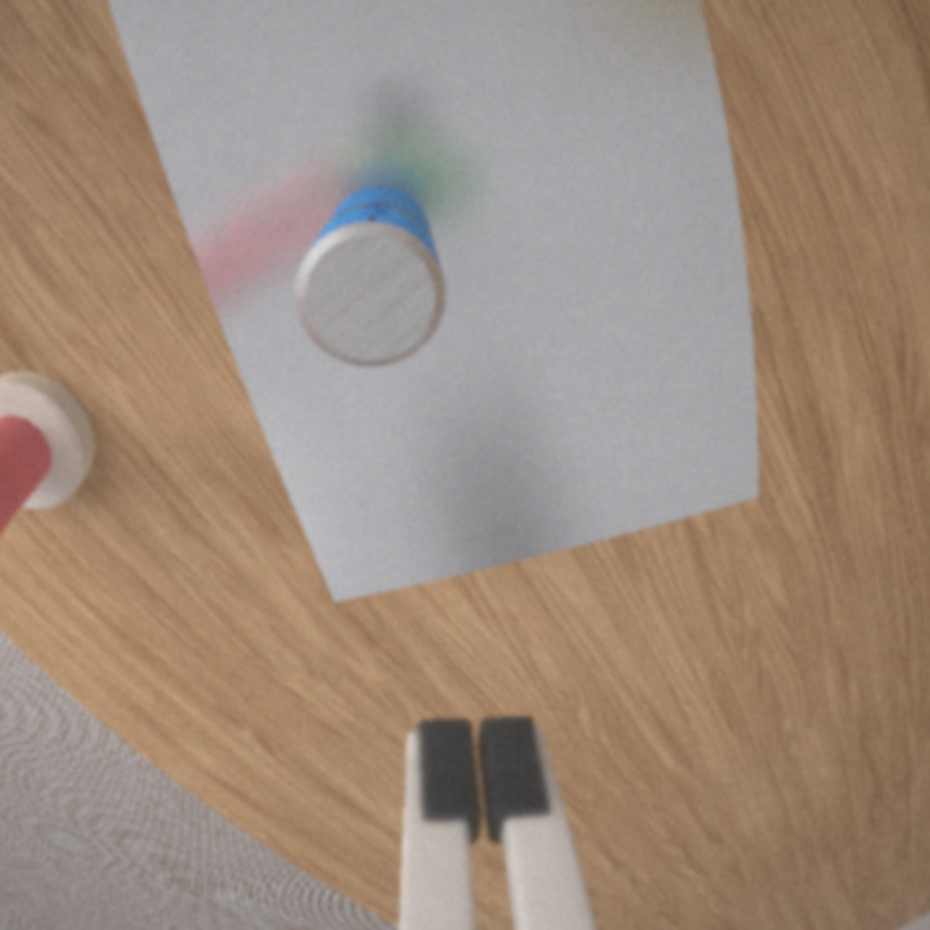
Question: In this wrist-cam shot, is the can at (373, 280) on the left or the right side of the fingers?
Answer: Left.

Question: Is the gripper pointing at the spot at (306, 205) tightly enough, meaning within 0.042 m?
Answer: Nope.

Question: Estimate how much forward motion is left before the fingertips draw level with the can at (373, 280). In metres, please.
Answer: 0.170 m.

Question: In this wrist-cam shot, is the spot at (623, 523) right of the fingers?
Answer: Yep.

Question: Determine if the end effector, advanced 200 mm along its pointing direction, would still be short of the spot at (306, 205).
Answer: Yep.

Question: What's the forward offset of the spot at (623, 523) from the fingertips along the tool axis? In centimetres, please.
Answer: 30.7 cm.

